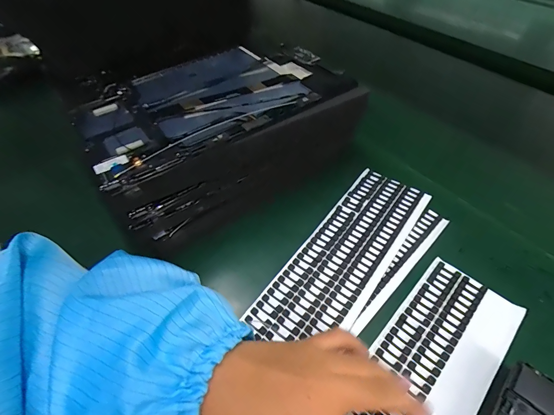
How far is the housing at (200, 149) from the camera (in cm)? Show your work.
Opposite edges: (113, 215), (354, 79)
Real size ≈ 28.0 cm
Size in pixels = √((354 − 113)² + (215 − 79)²) = 277 px
Focal length ≈ 320 px
Depth = focal length × real size ÷ size in pixels = 320 × 28.0 ÷ 277 = 32.3 cm
